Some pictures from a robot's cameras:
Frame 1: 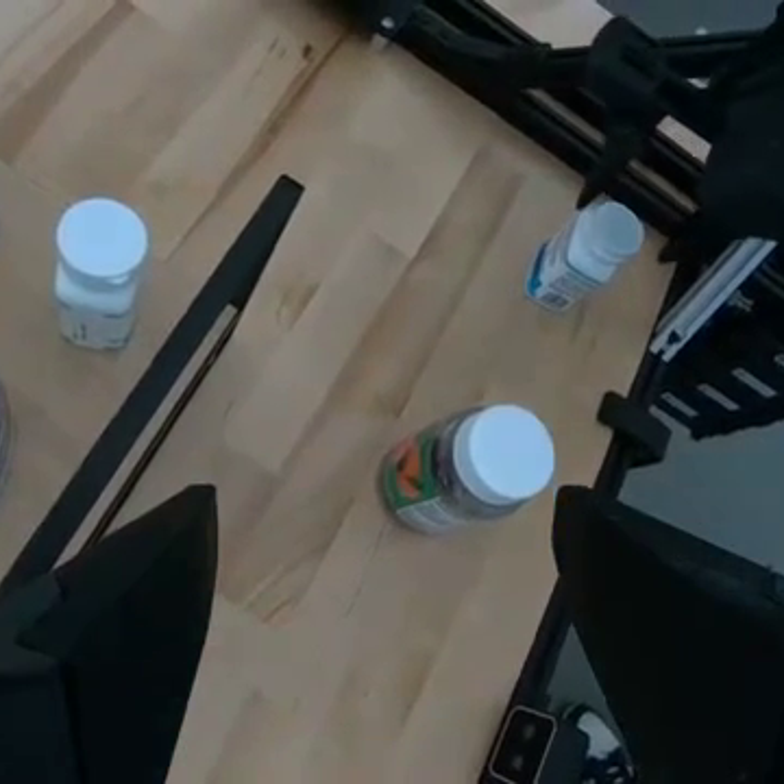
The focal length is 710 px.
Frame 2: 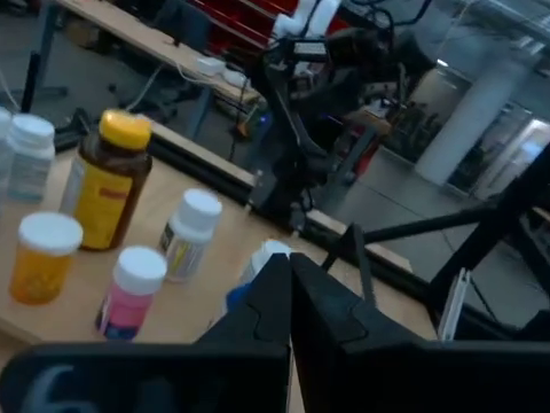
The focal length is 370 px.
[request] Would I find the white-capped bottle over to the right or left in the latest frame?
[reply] left
